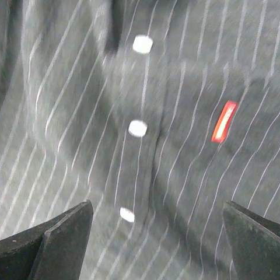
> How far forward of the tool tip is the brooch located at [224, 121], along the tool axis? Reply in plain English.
4.3 centimeters.
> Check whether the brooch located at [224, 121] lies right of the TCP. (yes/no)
Yes.
